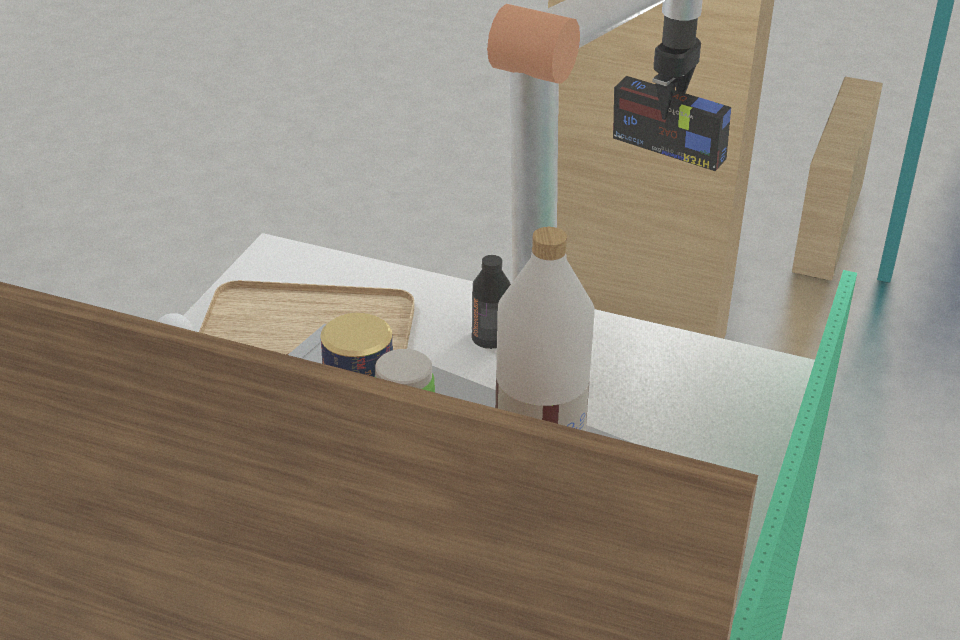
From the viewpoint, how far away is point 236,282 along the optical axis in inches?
87.02

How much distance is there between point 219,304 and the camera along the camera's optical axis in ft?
7.147

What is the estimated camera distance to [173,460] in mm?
1289

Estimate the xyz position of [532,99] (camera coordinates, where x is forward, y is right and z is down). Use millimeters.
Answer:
(1584, 59, -249)

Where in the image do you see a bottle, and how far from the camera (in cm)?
[487, 301], 205.1 cm

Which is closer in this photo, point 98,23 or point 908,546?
point 908,546

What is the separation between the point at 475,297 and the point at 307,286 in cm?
30.2

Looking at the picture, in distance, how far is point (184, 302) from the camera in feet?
11.808

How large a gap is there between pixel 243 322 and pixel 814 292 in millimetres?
1970

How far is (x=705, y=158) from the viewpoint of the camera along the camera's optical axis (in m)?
2.101

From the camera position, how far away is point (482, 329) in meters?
2.083

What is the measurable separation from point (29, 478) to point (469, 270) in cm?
240.2

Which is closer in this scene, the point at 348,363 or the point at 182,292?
the point at 348,363

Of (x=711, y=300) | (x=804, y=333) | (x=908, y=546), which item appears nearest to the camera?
(x=908, y=546)

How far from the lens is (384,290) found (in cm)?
219.9

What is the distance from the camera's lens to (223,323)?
7.016ft

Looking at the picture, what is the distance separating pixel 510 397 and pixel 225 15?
4.027 m

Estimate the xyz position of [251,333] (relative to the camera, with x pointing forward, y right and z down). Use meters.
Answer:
(2.119, -0.345, 0.020)
